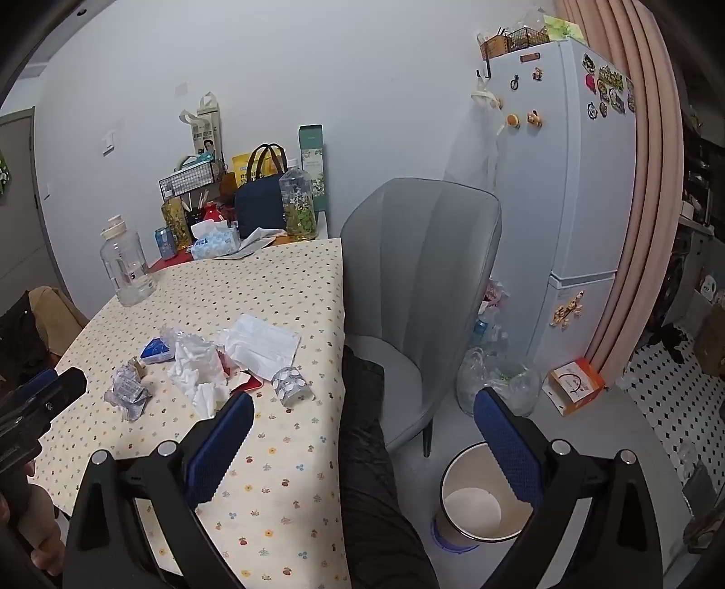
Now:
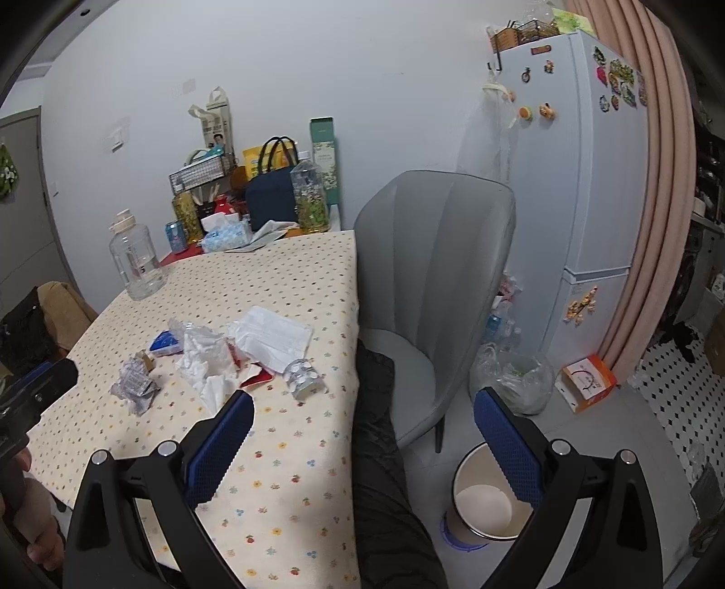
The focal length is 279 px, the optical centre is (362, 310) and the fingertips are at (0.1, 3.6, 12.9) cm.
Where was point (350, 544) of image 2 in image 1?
[340, 545]
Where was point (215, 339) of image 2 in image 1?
[205, 347]
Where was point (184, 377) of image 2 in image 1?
[176, 384]
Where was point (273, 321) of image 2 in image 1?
[261, 329]
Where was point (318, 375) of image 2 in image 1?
[305, 382]
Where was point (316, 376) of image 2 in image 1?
[303, 383]
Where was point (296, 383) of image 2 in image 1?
[285, 390]
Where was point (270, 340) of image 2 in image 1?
[259, 348]
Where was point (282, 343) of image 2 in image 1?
[271, 351]
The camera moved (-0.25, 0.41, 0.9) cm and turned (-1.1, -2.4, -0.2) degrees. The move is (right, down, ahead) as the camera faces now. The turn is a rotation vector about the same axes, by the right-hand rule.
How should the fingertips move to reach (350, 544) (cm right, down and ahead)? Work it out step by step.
Match in image 1: (340, 545)
Lens distortion: too large to triangulate
Depth ≈ 18.2 cm
Right of the camera ≈ -1.1 cm
Down from the camera ≈ 20.7 cm
From the fingertips = (right, down, depth) - fingertips = (-1.1, 20.7, 18.2) - (0.1, 3.6, 12.9) = (-1.2, 17.1, 5.3) cm
Is that point where the fingertips would close? no
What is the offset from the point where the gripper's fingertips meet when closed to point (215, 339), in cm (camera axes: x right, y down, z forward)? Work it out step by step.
Match in image 1: (205, 347)
Lens distortion: too large to triangulate
Depth ≈ 29.1 cm
Right of the camera ≈ -17.2 cm
Down from the camera ≈ 3.4 cm
From the fingertips = (right, down, depth) - fingertips = (-17.2, 3.4, 29.1) - (0.1, 3.6, 12.9) = (-17.3, -0.2, 16.2) cm
Is that point where the fingertips would close? no
